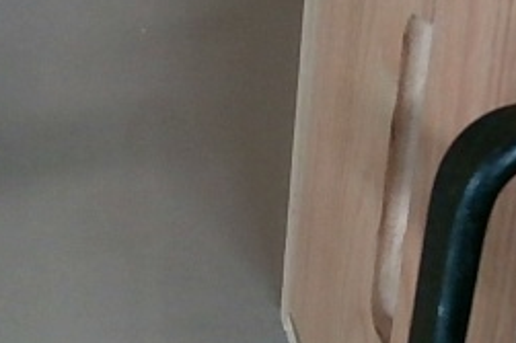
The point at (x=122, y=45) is 0 cm above the tabletop.
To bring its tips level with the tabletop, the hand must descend 25 cm.
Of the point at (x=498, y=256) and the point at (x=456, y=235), the point at (x=498, y=256) is lower.
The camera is 38 cm above the tabletop.
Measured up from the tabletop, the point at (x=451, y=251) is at 26 cm.
